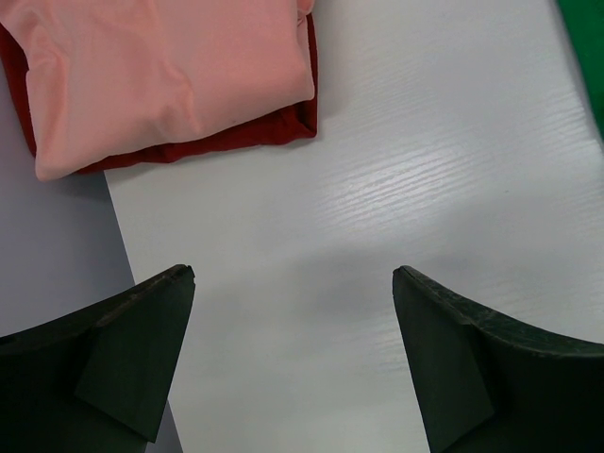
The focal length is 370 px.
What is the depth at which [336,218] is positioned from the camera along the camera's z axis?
0.790 feet

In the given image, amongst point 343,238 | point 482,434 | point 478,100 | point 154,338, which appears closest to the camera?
point 482,434

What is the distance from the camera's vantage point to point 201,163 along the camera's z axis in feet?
0.905

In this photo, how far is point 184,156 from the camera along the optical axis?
10.44 inches

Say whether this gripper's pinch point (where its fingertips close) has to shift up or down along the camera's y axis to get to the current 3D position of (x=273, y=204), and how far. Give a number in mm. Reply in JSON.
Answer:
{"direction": "up", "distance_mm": 35}

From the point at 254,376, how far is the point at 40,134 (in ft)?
0.759

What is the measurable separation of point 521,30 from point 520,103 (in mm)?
38

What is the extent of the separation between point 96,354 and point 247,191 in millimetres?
189

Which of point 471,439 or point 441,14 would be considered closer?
point 471,439

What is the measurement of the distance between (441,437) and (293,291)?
0.164 metres

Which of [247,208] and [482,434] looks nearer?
[482,434]

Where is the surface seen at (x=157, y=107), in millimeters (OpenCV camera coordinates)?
(-89, -75, 222)

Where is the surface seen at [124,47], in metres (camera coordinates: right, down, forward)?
(-0.115, -0.117, 0.232)

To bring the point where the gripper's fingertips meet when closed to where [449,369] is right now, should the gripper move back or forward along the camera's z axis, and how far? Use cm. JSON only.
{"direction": "back", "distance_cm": 5.8}

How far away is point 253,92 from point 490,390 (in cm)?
17.9

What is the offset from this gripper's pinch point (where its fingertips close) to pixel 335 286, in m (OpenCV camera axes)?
(0.026, 0.020, 0.094)

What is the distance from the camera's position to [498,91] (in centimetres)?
20.2

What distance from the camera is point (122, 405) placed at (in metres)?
0.094

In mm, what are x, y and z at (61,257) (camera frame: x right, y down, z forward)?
(-196, 20, 295)

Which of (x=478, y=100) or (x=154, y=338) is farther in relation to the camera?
(x=478, y=100)

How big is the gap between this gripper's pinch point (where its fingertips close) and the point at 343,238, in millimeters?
96

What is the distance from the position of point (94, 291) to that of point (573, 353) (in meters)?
0.340

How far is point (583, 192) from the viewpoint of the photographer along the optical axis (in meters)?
0.191

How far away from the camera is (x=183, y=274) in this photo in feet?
0.464

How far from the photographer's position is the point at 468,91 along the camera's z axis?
20.8 centimetres

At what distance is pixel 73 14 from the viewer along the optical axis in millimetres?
243

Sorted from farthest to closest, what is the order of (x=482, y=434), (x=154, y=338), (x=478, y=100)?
(x=478, y=100) > (x=154, y=338) > (x=482, y=434)
